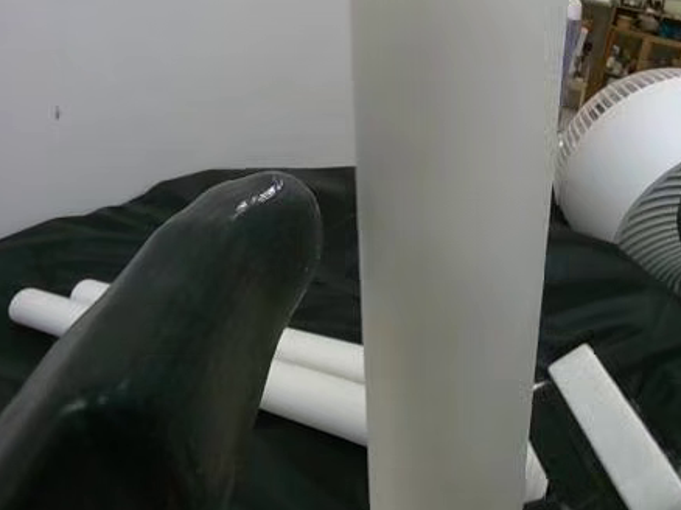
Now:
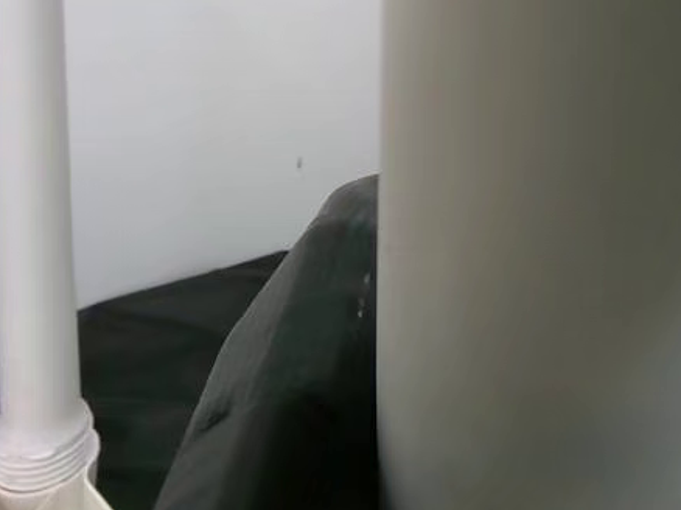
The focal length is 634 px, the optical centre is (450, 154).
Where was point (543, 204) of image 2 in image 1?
out of view
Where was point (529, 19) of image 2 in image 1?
out of view
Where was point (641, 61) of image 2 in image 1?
out of view
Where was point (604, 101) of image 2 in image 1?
out of view
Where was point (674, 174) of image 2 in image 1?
out of view
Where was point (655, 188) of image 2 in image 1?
out of view
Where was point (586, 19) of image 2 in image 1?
out of view
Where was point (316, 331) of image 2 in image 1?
on the gripper
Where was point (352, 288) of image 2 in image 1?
on the gripper
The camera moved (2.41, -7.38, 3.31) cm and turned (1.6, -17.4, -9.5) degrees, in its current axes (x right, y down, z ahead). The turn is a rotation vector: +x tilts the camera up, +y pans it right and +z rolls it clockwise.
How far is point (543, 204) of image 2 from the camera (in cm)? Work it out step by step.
Match in image 1: out of view, so can't triangulate
Depth ≈ 7.1 cm
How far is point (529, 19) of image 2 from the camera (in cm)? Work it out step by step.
Match in image 1: out of view, so can't triangulate
Depth ≈ 6.9 cm
